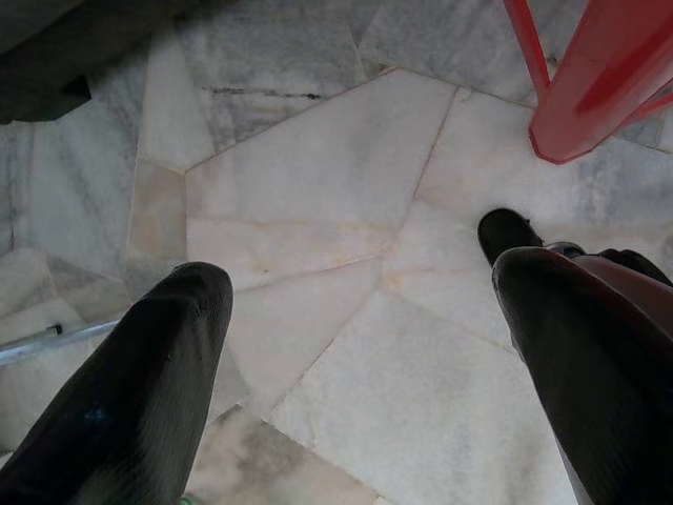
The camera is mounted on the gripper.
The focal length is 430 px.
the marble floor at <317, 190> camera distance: 26 inches.
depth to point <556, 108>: 17 inches.
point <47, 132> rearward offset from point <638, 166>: 13 inches.
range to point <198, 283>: 3 inches.
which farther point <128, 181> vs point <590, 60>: Point <128, 181>.
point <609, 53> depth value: 11 inches.
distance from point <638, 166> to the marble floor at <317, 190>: 17 inches.
